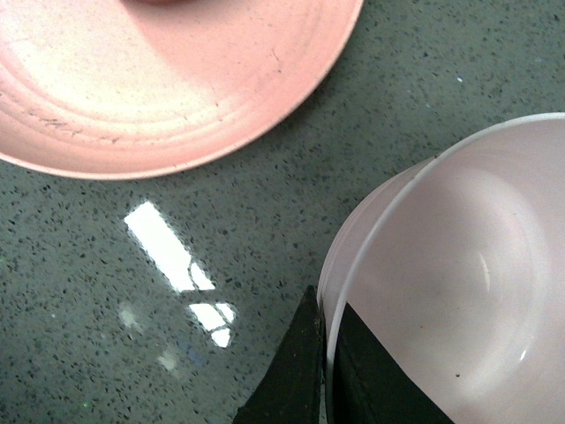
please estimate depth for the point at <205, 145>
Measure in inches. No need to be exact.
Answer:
6 in
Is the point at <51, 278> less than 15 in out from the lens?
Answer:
yes
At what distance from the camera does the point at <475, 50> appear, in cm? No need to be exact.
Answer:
18 cm
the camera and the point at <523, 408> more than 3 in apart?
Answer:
yes
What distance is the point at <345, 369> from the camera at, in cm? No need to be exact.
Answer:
7 cm
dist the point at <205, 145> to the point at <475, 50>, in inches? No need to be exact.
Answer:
6 in
